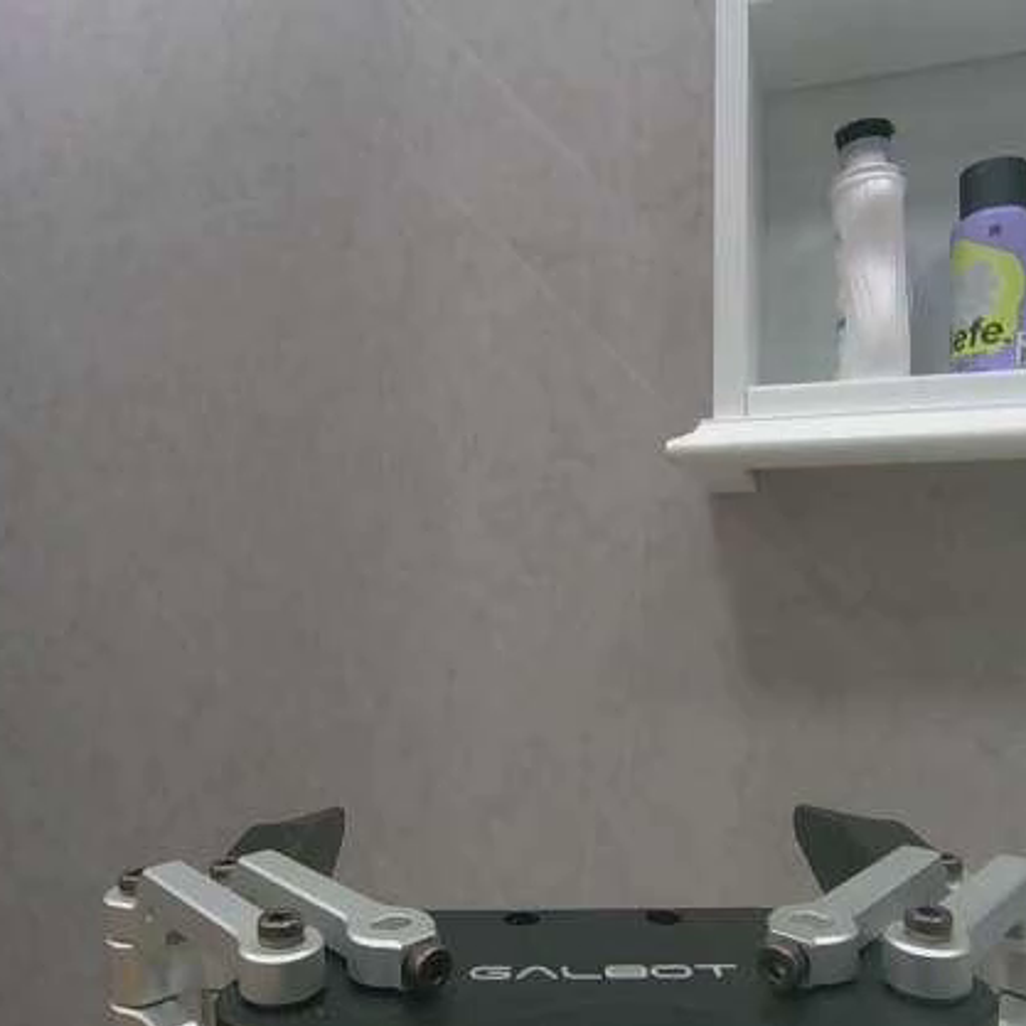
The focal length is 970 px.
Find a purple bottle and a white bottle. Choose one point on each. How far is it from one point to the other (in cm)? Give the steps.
Purple bottle: at (995, 264), depth ≈ 49.2 cm
White bottle: at (867, 254), depth ≈ 50.8 cm
Offset in the image plane ≈ 6.1 cm
Depth offset = 50.8 − 49.2 = 1.6 cm
Total distance = √(offset in the image plane² + depth offset²) = √(6.1² + 1.6²) = 6.3 cm
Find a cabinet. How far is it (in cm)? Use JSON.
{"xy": [960, 434], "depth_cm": 45.2}
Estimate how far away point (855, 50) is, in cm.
54.6
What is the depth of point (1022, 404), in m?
0.453
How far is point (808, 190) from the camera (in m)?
0.584
